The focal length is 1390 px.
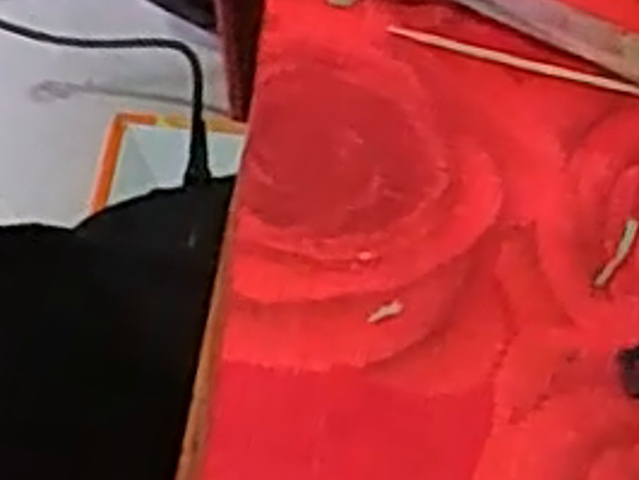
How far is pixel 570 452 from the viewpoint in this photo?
0.887ft

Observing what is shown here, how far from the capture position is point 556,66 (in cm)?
31.8

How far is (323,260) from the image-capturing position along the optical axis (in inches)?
11.33

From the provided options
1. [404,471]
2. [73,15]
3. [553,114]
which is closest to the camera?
[404,471]

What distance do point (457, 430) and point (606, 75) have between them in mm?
95

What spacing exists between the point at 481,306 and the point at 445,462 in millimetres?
34

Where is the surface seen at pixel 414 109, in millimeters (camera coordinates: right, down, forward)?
(21, -29, 308)

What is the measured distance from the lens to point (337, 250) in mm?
289

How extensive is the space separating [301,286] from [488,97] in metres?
0.065

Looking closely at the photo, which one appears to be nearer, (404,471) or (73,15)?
(404,471)

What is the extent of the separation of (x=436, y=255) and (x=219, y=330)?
0.047 m

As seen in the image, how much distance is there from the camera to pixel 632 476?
0.880ft

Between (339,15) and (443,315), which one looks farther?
(339,15)

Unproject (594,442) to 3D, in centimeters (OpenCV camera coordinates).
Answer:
(5.3, 3.9, 27.2)

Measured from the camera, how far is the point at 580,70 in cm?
31.7

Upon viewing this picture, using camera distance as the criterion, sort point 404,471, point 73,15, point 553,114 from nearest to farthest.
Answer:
point 404,471 → point 553,114 → point 73,15

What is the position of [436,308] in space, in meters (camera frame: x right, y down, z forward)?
(0.024, 0.014, 0.283)

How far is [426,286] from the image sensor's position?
11.22 inches

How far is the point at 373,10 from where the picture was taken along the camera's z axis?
32.4 centimetres

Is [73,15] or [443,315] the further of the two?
[73,15]

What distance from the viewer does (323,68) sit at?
313 millimetres

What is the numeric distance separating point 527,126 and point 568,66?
0.068ft
